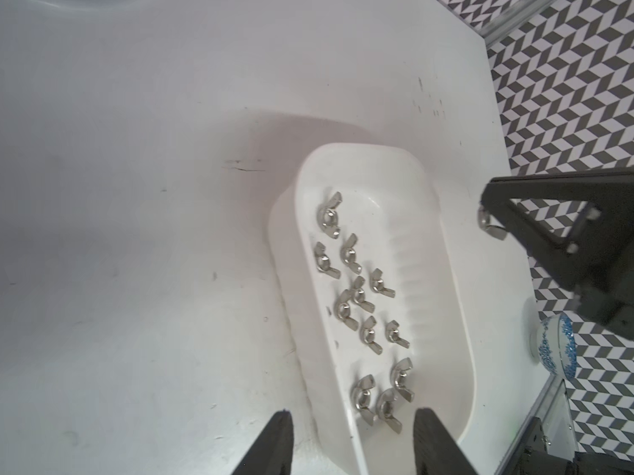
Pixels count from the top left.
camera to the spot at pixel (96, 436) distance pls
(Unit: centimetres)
14.8 centimetres
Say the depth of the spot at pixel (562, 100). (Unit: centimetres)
53.6 centimetres
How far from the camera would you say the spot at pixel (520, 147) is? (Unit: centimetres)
59.5 centimetres
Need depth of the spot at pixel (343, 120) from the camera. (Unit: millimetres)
289 millimetres
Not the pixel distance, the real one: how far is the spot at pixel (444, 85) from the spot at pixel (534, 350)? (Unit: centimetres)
47.0 centimetres
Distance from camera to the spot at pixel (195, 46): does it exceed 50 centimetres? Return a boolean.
false
